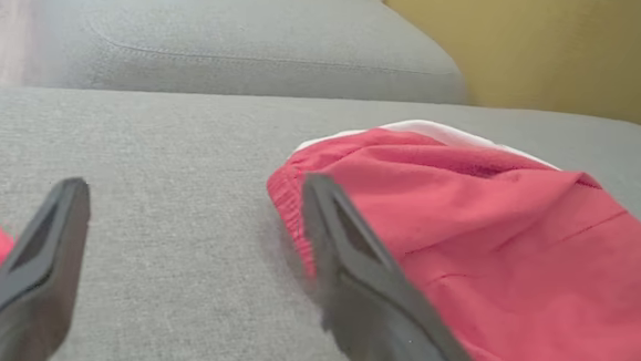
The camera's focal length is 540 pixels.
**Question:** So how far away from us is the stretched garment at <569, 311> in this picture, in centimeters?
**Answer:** It's about 26.1 centimeters away.

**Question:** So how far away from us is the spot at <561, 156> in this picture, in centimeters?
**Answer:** It's about 51.1 centimeters away.

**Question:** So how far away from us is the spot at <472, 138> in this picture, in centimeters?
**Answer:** It's about 30.9 centimeters away.

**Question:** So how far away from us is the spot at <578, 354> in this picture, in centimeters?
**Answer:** It's about 24.3 centimeters away.

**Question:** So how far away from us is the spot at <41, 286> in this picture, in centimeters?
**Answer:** It's about 7.2 centimeters away.

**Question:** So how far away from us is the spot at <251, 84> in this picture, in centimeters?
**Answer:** It's about 63.6 centimeters away.

